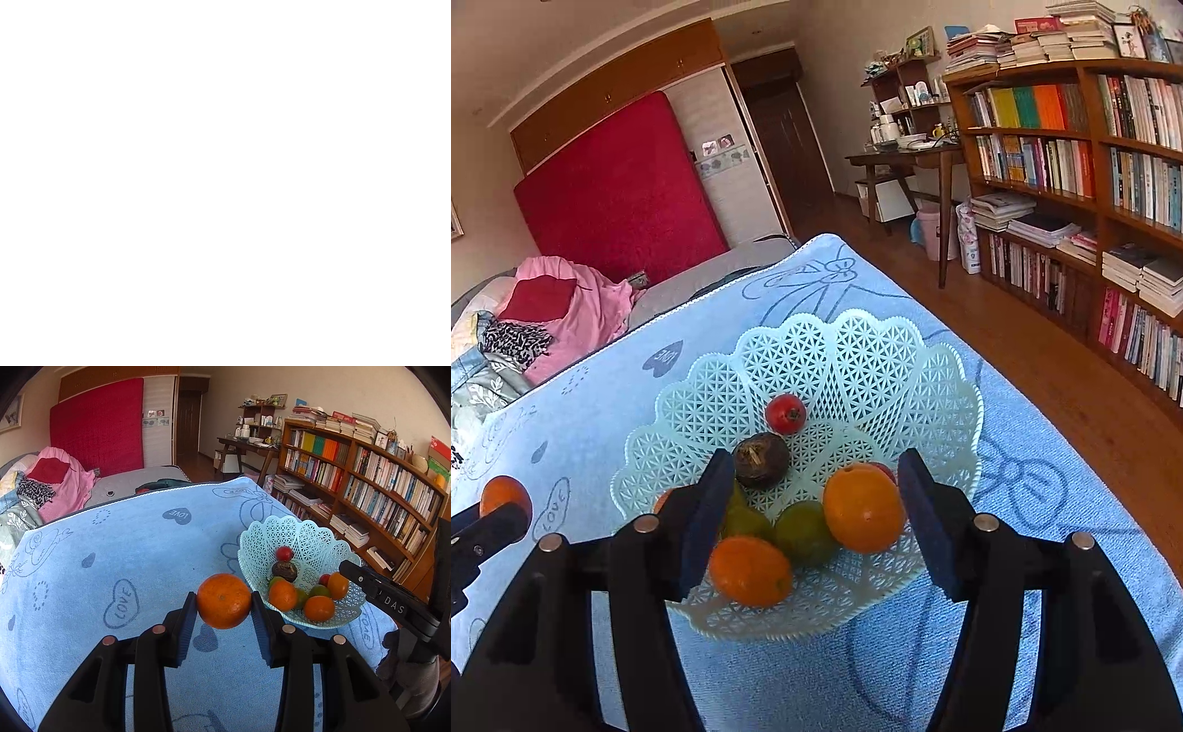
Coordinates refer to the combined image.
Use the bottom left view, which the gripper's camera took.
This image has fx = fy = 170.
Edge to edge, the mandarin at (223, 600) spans 3.5 cm.
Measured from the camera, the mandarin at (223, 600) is 10.5 cm away.
